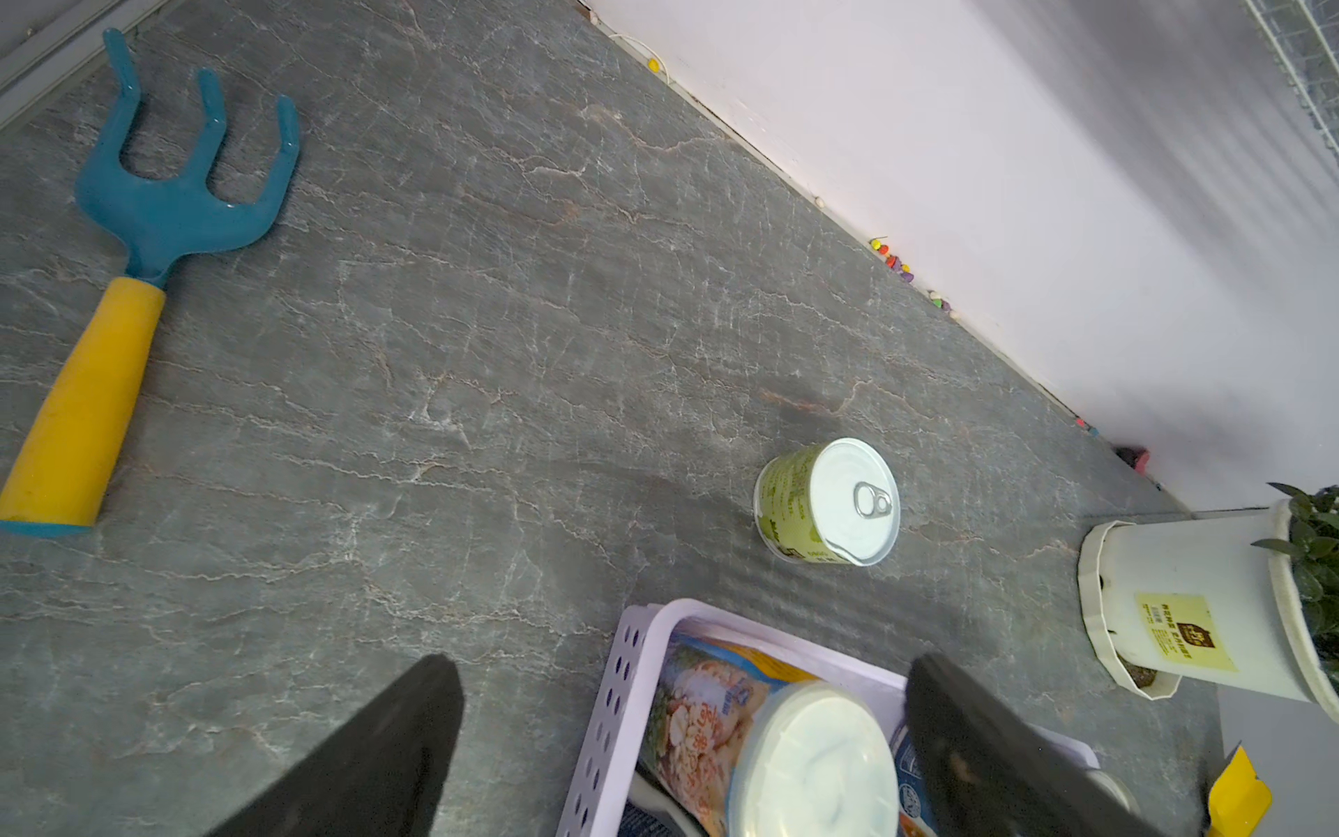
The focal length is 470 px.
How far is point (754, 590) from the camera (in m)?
0.322
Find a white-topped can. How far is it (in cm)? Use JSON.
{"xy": [825, 492], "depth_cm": 29.0}
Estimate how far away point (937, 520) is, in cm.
41.5
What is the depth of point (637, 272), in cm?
34.0
